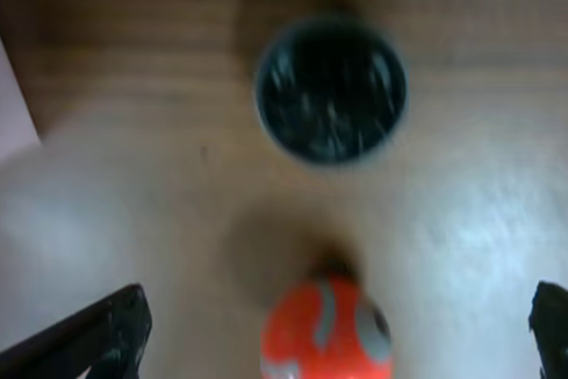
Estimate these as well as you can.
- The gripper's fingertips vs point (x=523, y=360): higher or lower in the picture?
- higher
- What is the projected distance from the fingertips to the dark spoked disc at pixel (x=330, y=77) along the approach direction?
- approximately 0.054 meters
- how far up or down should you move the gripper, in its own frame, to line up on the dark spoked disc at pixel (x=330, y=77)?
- 0.047 meters up
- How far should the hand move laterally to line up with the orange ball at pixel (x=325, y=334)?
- 0.002 meters left
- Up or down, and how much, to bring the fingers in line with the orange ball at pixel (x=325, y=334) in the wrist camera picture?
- 0.047 meters down
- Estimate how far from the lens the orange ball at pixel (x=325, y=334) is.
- approximately 0.144 meters
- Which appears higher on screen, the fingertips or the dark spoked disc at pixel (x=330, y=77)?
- the dark spoked disc at pixel (x=330, y=77)
